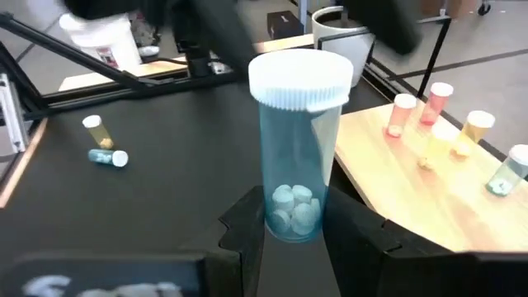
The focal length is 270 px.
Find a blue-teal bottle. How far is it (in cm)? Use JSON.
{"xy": [294, 140], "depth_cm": 7.4}
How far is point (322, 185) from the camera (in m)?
0.09
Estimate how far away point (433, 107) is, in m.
0.39
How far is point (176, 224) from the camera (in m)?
0.37
